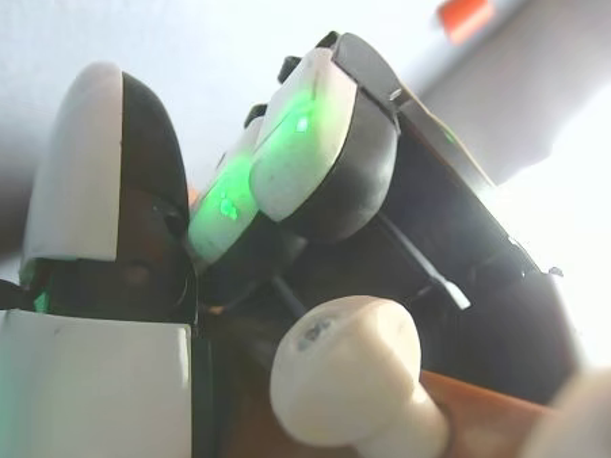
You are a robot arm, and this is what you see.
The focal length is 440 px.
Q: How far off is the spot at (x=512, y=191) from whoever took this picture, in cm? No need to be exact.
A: 41 centimetres
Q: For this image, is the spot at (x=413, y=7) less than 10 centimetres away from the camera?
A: No
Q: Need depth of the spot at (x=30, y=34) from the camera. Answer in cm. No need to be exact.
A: 15 centimetres
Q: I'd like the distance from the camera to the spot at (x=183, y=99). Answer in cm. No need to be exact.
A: 22 centimetres
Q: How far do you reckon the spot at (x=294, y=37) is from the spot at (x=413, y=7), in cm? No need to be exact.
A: 8 centimetres
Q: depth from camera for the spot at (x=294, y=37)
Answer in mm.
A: 225 millimetres
